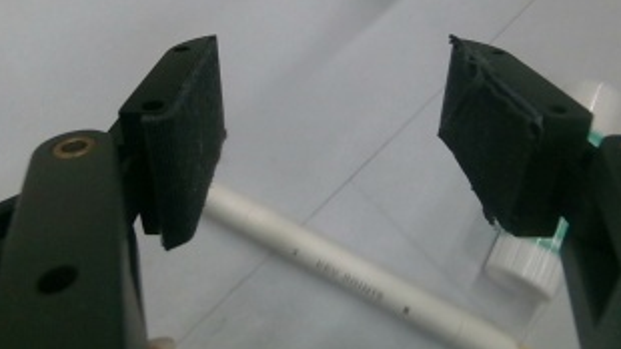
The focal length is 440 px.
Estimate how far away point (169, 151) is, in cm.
8.0
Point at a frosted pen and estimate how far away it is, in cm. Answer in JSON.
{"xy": [323, 257], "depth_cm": 17.0}
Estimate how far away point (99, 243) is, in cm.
5.7
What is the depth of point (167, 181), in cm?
8.2
